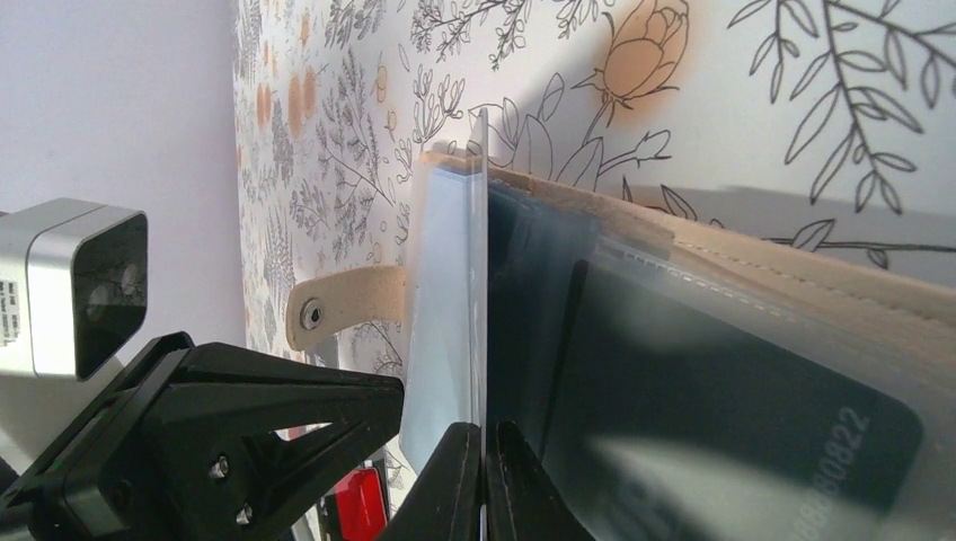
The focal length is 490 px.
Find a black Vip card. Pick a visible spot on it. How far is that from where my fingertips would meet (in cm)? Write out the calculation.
Where the fingertips would meet: pixel (489, 447), depth ≈ 9.5 cm
Black Vip card: pixel (718, 442), depth ≈ 7.3 cm
Ahead = object depth - fingertip depth = 7.3 - 9.5 = -2.2 cm
Right of the fingertips ≈ 3.4 cm
Down from the fingertips ≈ -0.8 cm
Total distance = √(ahead² + right² + down²) = √((-2.2)² + 3.4² + (-0.8)²) = 4.1 cm
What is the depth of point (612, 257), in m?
0.088
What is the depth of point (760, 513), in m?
0.069
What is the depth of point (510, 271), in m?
0.112
